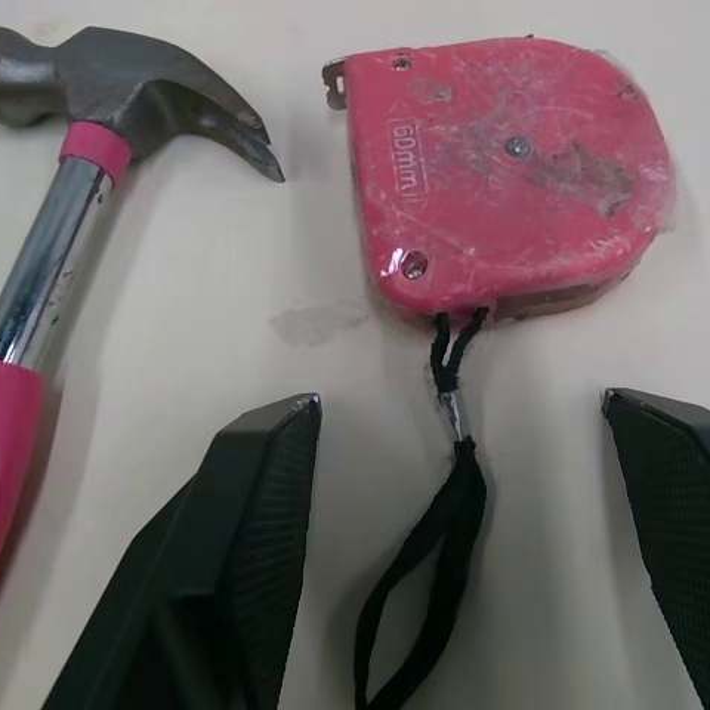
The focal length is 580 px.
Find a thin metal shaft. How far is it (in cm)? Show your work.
Position in the image: (21, 326)
Edge pixels: (4, 362), (95, 165)
Span in pixels = √((95 - 4)² + (362 - 165)²) = 217 px
Real span ≈ 4.3 cm
Depth = focal length × real span / span in pixels = 580 × 4.3 / 217 = 11.5 cm
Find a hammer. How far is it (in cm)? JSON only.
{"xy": [129, 92], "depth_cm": 12.1}
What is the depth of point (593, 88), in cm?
11.2
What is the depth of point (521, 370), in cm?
11.3
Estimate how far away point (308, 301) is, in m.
0.12
